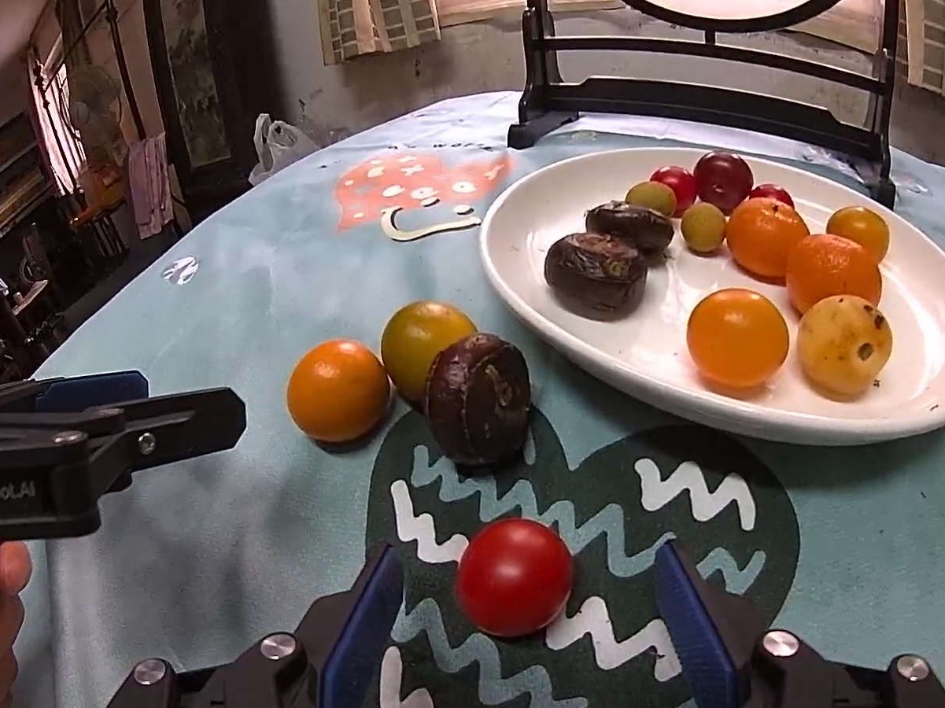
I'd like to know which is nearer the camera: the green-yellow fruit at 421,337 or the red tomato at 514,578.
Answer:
The red tomato.
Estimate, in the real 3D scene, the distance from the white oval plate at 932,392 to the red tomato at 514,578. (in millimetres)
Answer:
175 millimetres.
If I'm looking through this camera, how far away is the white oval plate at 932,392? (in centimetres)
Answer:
14.4 centimetres.
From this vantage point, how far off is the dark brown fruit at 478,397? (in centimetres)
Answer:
14.4 centimetres.
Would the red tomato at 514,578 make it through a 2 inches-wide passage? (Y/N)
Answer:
Y.
